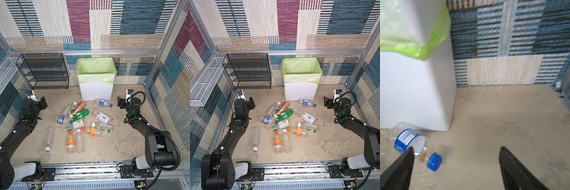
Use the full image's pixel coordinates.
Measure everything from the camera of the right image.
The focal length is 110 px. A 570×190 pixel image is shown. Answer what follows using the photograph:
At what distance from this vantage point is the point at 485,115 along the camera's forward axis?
1.138 ft

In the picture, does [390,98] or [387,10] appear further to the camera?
[390,98]

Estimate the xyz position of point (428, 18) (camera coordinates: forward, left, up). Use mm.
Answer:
(152, 71, 109)

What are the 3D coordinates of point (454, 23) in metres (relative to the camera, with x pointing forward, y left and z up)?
(0.322, 0.065, 0.207)

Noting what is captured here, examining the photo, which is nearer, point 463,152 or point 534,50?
point 463,152

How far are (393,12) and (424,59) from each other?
0.06 meters

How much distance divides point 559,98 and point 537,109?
0.303 feet

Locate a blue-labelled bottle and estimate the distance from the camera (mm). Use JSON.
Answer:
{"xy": [408, 141], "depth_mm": 222}

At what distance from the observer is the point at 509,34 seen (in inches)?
13.74

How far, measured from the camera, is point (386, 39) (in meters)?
0.12

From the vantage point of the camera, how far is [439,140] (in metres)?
0.29

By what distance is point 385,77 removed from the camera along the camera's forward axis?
0.547ft

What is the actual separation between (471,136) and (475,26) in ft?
1.00

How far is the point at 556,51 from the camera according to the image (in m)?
0.38

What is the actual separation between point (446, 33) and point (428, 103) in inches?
5.34

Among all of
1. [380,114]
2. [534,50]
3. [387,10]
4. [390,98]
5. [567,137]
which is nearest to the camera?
[387,10]

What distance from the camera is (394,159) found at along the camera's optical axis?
0.817ft

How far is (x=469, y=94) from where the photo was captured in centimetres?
41.3
